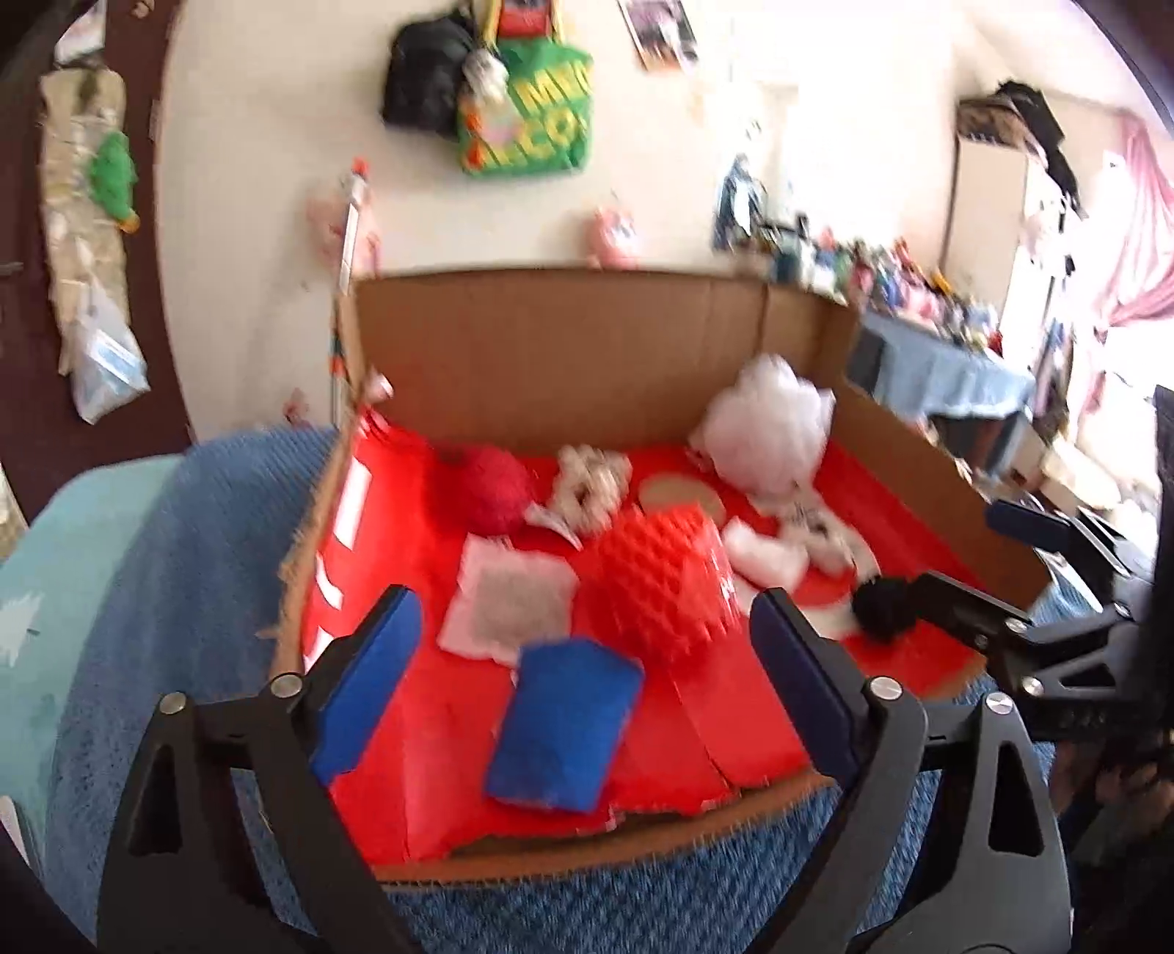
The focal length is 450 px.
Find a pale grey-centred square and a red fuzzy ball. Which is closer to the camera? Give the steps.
Pale grey-centred square: at (511, 606), depth: about 20.5 cm
Red fuzzy ball: at (481, 481), depth: about 25.5 cm
Comparison: 20.5 < 25.5
Answer: pale grey-centred square
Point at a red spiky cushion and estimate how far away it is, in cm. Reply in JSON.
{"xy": [665, 580], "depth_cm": 17.7}
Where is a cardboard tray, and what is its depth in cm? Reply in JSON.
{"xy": [558, 331], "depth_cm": 27.9}
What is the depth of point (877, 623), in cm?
19.4
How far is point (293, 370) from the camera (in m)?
1.138
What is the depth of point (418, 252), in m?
1.067
